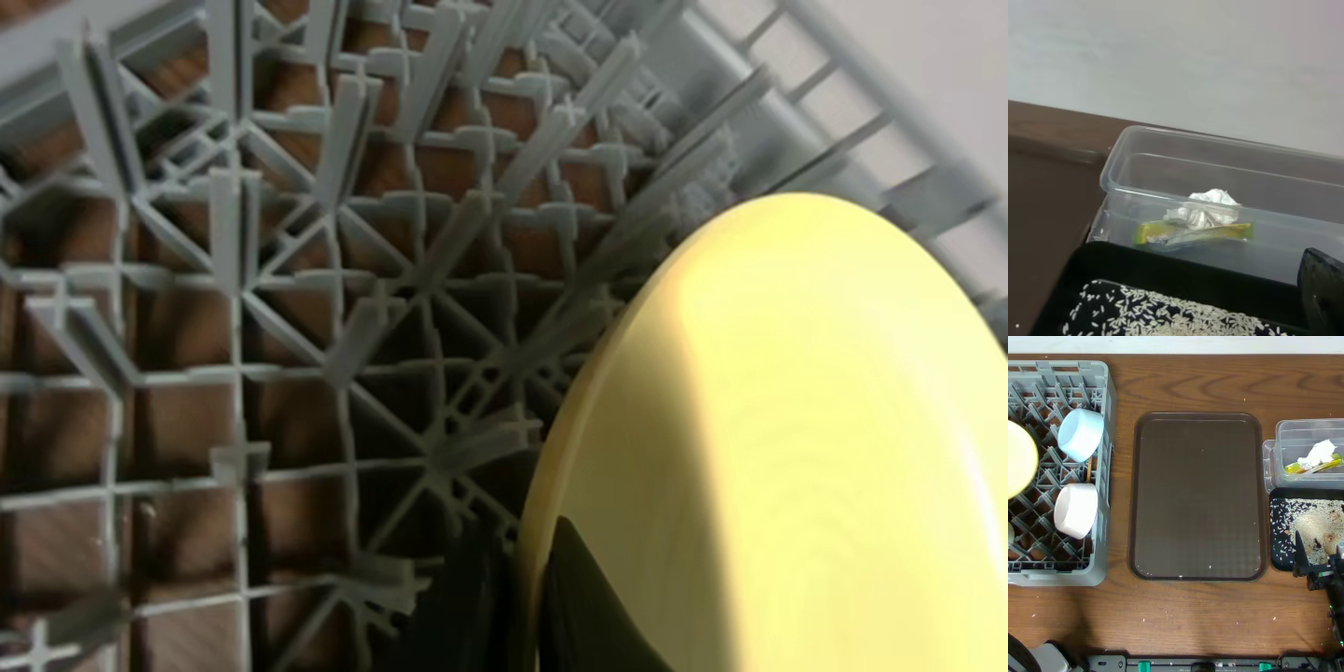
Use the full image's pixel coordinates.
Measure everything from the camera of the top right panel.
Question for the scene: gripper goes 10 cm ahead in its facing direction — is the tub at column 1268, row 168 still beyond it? yes
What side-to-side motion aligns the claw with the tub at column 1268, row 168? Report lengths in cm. 14.1 right
